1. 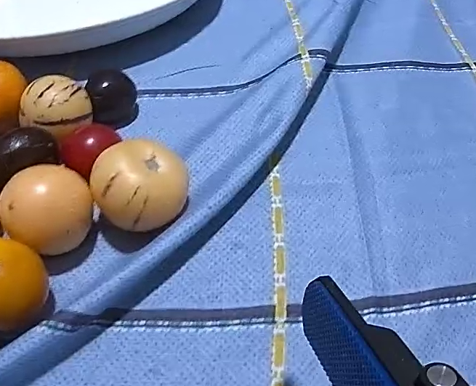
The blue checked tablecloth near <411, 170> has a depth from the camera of twenty-three centimetres.
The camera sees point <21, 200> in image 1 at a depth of sixteen centimetres.
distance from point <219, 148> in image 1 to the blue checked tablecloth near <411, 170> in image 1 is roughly ten centimetres
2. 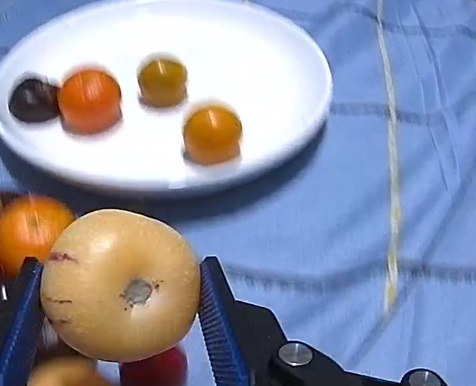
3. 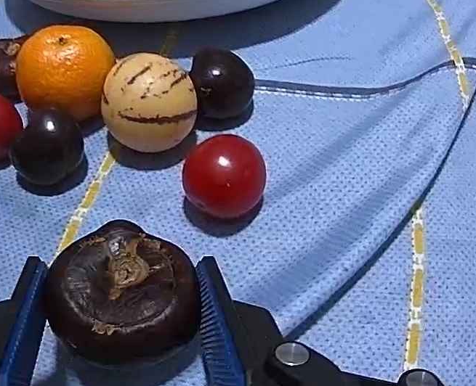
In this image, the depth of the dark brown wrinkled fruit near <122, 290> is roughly eleven centimetres.
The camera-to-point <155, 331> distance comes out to ten centimetres.
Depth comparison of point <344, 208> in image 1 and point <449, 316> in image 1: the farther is point <344, 208> in image 1.
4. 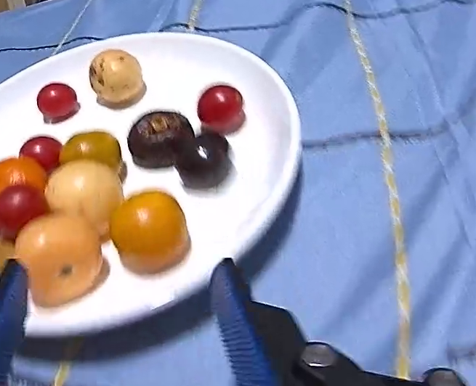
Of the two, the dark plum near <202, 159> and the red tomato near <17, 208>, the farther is the dark plum.
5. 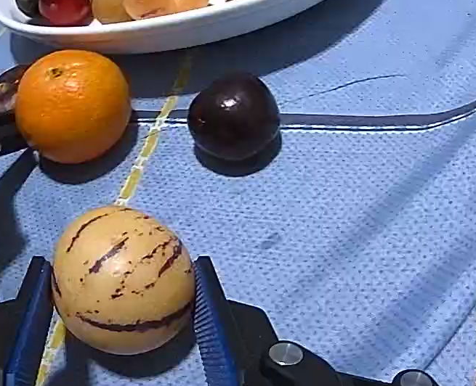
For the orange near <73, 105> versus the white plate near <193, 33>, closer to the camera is the orange.
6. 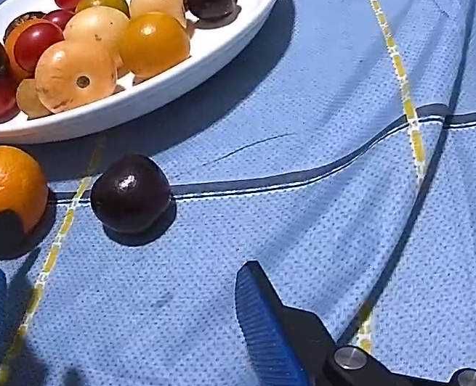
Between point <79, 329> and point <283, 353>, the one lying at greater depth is point <79, 329>.
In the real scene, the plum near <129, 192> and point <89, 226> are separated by four centimetres, point to point.
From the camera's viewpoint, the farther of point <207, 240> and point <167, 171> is point <167, 171>.
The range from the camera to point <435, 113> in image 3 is eighteen centimetres.
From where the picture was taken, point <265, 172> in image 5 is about sixteen centimetres away.
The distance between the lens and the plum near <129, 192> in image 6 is seventeen centimetres.
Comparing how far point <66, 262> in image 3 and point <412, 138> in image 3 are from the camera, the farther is point <412, 138> in image 3.
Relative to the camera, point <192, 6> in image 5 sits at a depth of nineteen centimetres.
